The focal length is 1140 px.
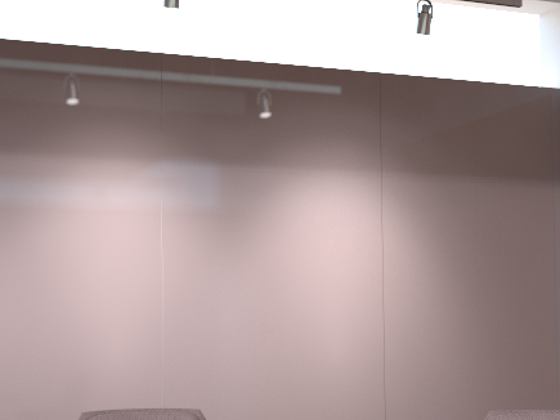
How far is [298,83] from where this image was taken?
7683 millimetres

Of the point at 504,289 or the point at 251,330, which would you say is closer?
the point at 251,330

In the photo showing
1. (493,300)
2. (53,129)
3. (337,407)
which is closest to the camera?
(53,129)

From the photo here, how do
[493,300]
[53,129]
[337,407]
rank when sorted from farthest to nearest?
[493,300]
[337,407]
[53,129]

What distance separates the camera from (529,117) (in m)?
8.36

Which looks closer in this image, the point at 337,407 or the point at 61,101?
the point at 61,101

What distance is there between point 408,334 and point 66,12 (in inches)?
123

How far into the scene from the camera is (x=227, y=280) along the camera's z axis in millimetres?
7337

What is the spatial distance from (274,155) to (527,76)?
2.37 m

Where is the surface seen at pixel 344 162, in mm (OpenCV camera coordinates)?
(436, -314, 7747)

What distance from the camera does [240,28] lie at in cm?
793

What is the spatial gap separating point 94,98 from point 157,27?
833 mm

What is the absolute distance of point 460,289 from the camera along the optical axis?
7.98 m

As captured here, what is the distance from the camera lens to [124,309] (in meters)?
7.06

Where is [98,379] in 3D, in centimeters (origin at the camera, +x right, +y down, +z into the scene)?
(-111, 104, 695)

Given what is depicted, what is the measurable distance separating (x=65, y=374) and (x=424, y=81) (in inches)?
126

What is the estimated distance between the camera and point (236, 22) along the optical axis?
792cm

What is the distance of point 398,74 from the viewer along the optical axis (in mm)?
7981

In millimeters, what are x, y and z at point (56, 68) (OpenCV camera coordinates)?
(-1369, -857, 7076)

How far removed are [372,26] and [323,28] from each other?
392 millimetres

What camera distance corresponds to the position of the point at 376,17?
834 centimetres

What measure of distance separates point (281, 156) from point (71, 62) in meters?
1.48

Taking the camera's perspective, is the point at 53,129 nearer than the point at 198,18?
Yes
